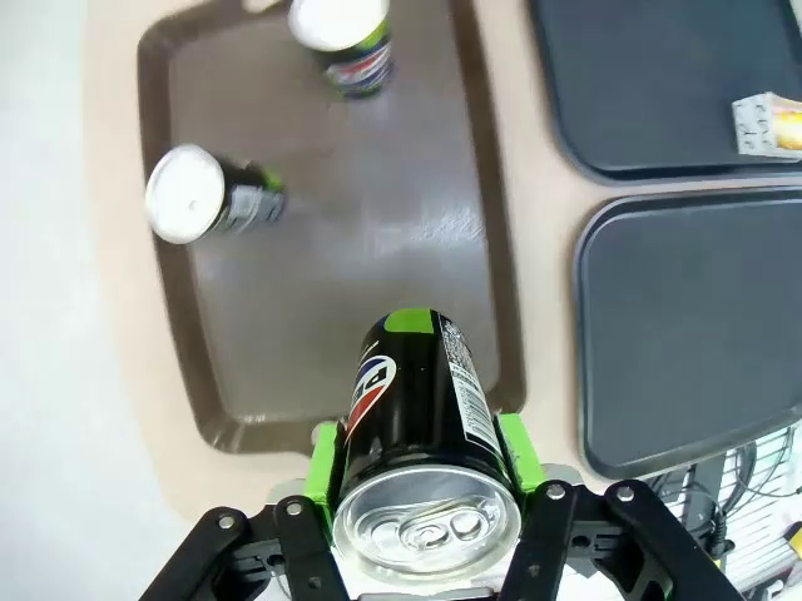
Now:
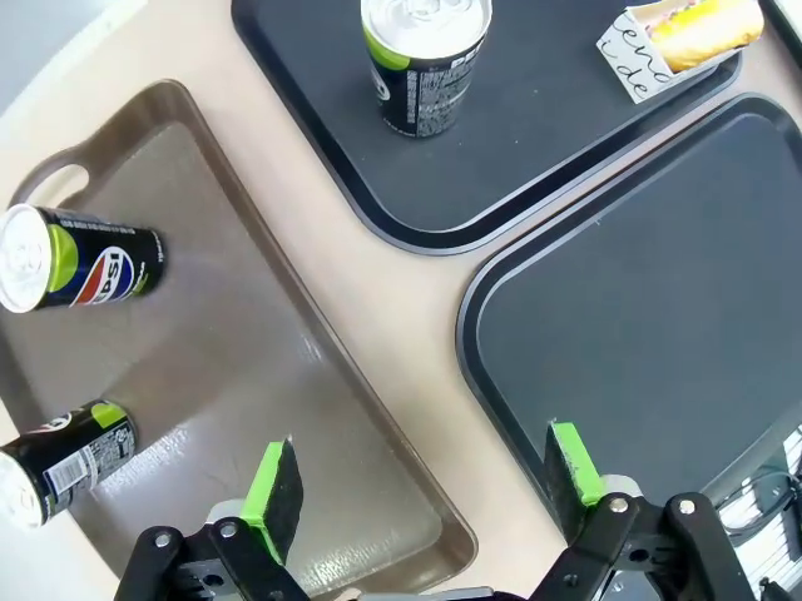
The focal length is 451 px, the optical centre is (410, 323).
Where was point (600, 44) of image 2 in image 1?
[736, 104]
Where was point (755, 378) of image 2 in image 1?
[740, 379]
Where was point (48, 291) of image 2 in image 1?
[355, 46]
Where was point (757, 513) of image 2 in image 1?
hidden
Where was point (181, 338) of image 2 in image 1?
[367, 147]
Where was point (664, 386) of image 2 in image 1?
[684, 347]
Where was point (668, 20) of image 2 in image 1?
[788, 113]
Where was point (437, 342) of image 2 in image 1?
[559, 238]
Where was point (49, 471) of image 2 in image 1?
[235, 189]
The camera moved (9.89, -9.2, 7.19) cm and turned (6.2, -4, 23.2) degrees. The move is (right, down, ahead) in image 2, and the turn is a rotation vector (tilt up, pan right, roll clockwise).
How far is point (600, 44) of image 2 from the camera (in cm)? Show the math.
Same point in image 1: (736, 104)
Lens distortion: too large to triangulate
Depth ≈ 24.9 cm
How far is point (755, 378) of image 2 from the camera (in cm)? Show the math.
Same point in image 1: (740, 379)
Lens distortion: too large to triangulate
Depth ≈ 28.4 cm
